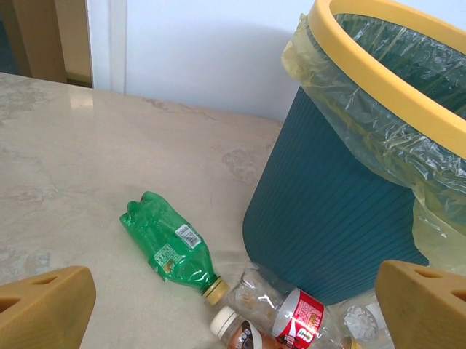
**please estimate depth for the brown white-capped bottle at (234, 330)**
302 mm

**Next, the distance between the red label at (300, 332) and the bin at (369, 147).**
226 mm

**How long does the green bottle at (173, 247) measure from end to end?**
158 mm

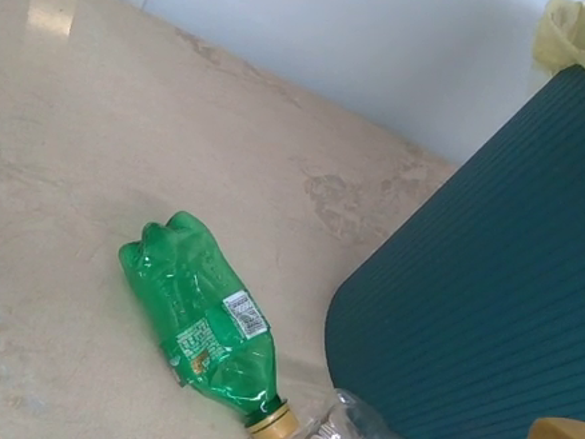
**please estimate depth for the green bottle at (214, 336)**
329 mm

